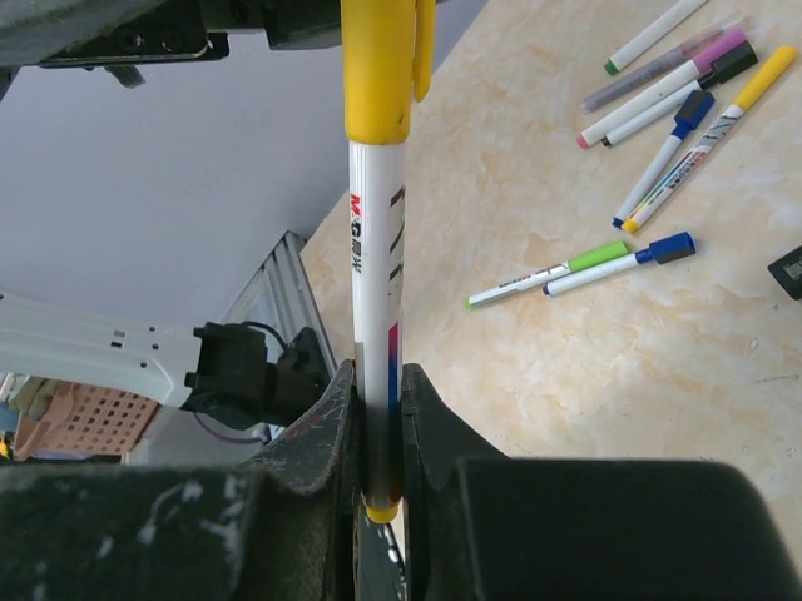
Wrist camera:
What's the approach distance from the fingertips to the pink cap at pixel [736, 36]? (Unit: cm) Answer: 26.6
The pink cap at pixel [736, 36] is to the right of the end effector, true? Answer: yes
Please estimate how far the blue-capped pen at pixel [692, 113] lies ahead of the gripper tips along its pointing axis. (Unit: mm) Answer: 229
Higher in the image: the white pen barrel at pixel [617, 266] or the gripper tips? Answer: the white pen barrel at pixel [617, 266]
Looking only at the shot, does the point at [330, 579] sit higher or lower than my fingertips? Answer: lower
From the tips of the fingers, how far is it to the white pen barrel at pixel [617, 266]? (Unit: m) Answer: 0.244
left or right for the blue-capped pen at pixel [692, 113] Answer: right
